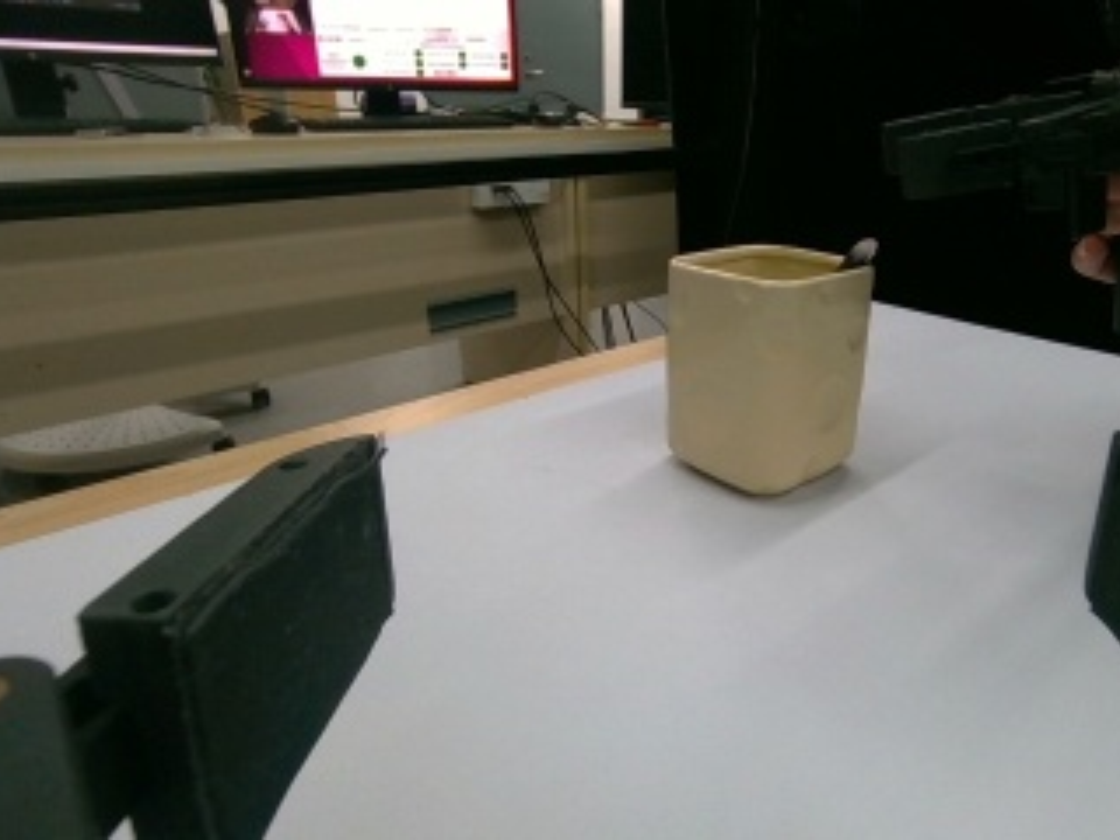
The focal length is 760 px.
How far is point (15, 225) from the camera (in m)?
1.079
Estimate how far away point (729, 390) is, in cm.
36.1
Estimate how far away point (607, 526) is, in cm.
35.4
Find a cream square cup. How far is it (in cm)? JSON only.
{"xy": [771, 309], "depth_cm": 33.4}
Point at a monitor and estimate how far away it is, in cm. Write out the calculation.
Location: (383, 47)
Endpoints: (236, 57), (516, 57)
Size in the image = 516 - 236 = 280 px
Physical size ≈ 58.3 cm
Distance from the camera = focal length × physical size / size in the image = 760 × 58.3 / 280 = 158.2 cm
